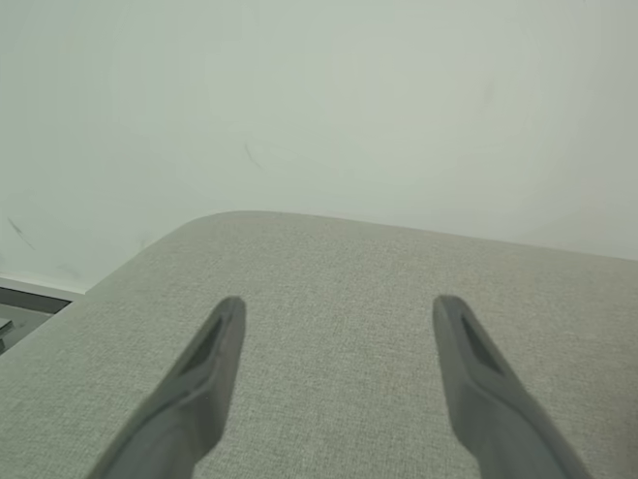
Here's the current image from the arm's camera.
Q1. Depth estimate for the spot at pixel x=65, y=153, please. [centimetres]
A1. 79.9 centimeters

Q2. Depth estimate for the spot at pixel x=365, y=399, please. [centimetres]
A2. 26.8 centimeters

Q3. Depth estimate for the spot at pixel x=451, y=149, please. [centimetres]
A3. 63.8 centimeters

